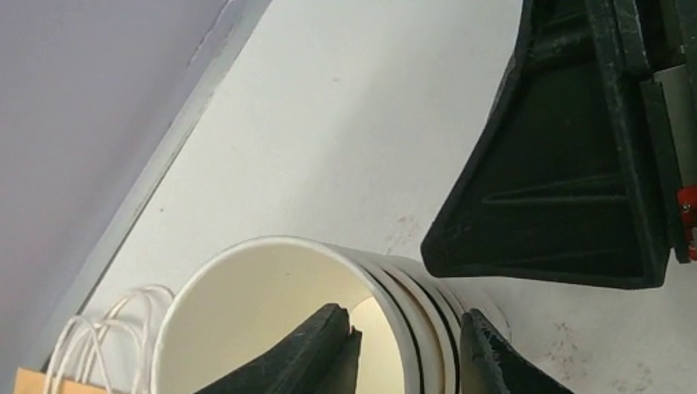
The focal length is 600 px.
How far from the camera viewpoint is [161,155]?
53.7 cm

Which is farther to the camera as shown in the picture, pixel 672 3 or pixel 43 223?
pixel 43 223

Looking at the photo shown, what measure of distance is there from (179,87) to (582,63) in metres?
0.440

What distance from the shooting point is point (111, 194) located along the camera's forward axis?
1.764 ft

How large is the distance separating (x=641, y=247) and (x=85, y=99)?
430 millimetres

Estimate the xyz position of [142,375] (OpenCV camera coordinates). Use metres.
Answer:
(-0.168, 0.147, 0.498)

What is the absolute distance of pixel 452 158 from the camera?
1.421 feet

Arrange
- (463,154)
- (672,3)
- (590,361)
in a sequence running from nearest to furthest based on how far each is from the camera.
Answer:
(672,3), (590,361), (463,154)

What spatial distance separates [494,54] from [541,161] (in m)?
0.298

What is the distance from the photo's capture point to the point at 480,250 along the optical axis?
0.178m

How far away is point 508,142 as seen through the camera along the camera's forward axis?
0.528ft

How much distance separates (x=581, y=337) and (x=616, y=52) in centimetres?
29.9

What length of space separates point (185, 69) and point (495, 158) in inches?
16.18

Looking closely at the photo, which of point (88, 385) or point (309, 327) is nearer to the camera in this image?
point (309, 327)

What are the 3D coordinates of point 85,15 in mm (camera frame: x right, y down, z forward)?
(-173, -119, 432)

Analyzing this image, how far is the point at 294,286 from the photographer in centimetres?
20.4

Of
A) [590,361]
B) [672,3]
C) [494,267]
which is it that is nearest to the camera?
[672,3]

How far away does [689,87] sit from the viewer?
0.123 m

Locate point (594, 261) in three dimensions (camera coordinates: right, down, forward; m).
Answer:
(0.066, 0.017, 0.152)

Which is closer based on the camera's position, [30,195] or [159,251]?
[30,195]

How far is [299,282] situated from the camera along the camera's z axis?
0.667ft

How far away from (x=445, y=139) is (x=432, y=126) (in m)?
0.014

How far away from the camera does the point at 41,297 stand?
21.34 inches
